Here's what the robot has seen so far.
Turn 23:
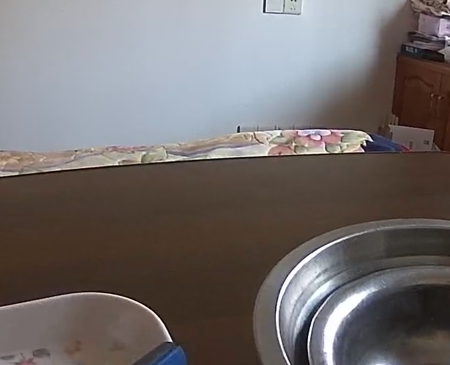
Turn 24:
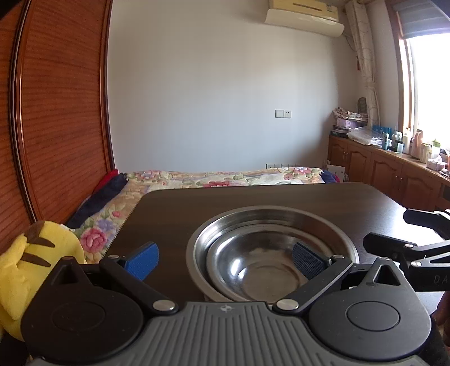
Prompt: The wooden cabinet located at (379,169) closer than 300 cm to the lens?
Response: yes

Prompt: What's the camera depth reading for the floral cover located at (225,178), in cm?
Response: approx. 139.1 cm

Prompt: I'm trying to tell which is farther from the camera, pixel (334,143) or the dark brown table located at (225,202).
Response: pixel (334,143)

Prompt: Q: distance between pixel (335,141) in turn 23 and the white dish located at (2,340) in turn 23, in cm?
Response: approx. 129.9 cm

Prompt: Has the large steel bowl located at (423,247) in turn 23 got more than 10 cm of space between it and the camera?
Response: yes

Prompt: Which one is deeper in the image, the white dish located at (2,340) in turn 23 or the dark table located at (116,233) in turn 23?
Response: the dark table

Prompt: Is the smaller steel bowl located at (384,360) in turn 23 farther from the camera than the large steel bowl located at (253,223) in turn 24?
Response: no

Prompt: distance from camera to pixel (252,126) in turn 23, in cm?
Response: approx. 221.1 cm

